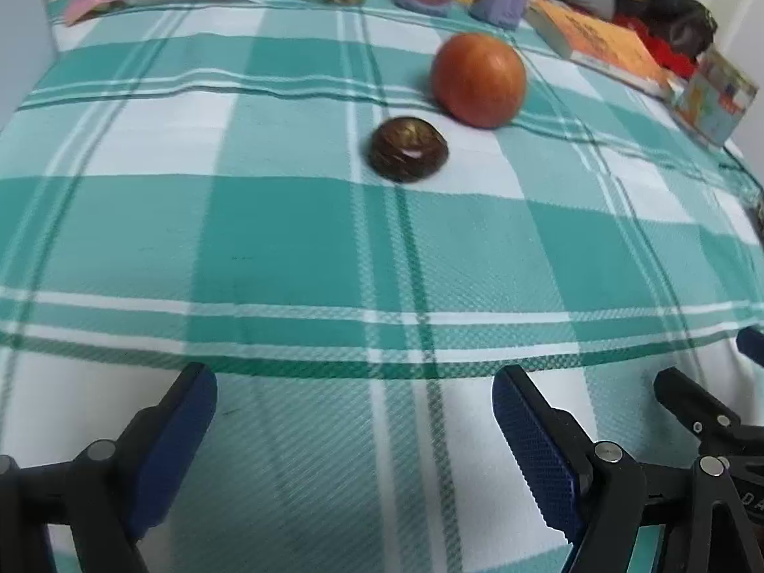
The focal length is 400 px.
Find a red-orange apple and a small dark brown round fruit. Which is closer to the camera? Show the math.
Red-orange apple: at (479, 80), depth: about 22.1 cm
Small dark brown round fruit: at (408, 150), depth: about 19.5 cm
Depths: 19.5 < 22.1
Answer: small dark brown round fruit
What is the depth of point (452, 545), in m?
0.109
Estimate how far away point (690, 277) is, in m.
0.206
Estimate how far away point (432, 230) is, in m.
0.190
